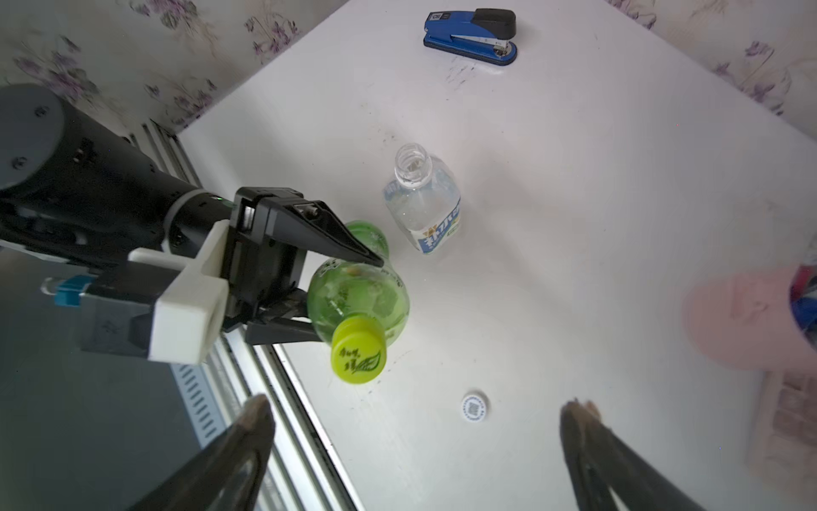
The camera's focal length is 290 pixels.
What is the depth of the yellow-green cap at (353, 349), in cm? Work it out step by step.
True size ≈ 2.8 cm
Edge pixels: (332, 349), (385, 349)
Apparent size = 385 - 332 = 53 px
Depth = focal length * true size / apparent size = 290 * 2.8 / 53 = 15.3 cm
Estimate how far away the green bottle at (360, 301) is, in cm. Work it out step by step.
True size ≈ 6.5 cm
Edge pixels: (311, 321), (403, 284)
Apparent size = sqrt((403 - 311)^2 + (321 - 284)^2) = 99 px
Depth = focal length * true size / apparent size = 290 * 6.5 / 99 = 19.0 cm
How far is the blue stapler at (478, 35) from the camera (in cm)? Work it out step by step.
True size ≈ 13.8 cm
Edge pixels: (426, 32), (511, 37)
Apparent size = sqrt((511 - 426)^2 + (37 - 32)^2) = 85 px
Depth = focal length * true size / apparent size = 290 * 13.8 / 85 = 47.1 cm
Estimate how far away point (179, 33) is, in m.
0.51
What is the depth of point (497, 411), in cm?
34.2
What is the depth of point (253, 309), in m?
0.21
